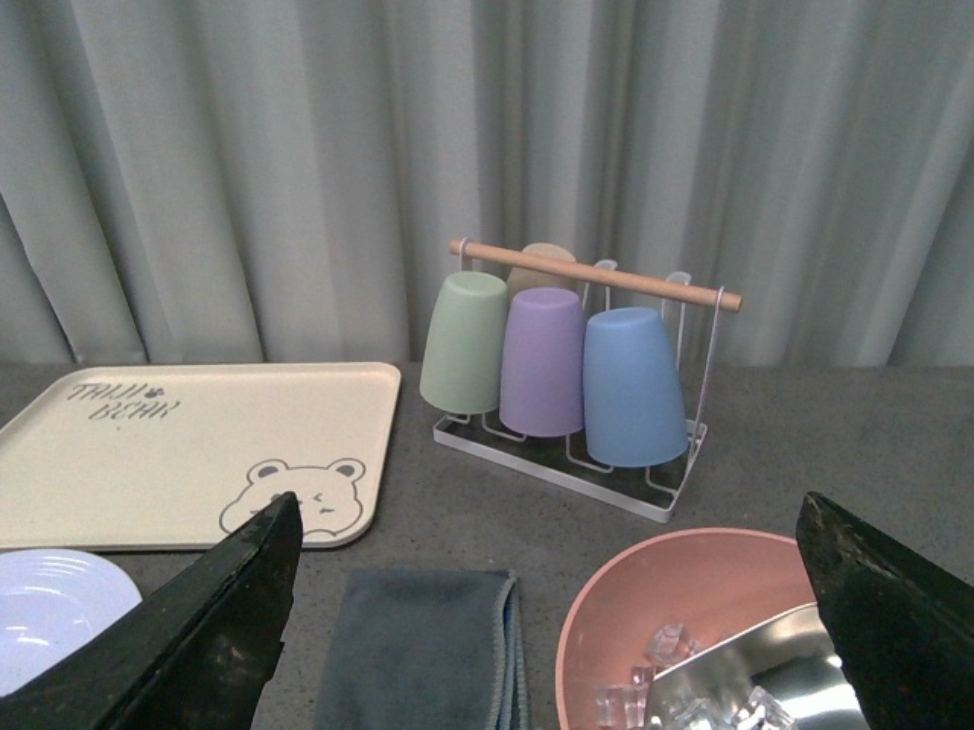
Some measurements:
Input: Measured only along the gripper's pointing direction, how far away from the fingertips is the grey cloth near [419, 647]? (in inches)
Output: about 6.7 inches
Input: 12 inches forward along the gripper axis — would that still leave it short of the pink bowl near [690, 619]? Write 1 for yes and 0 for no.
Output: 0
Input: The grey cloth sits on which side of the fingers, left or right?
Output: left
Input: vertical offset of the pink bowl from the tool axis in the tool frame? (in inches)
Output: 9.3 inches down
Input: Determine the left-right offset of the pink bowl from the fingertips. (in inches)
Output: 4.4 inches right
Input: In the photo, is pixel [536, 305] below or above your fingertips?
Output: above
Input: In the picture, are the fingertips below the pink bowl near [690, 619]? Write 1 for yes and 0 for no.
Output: 0
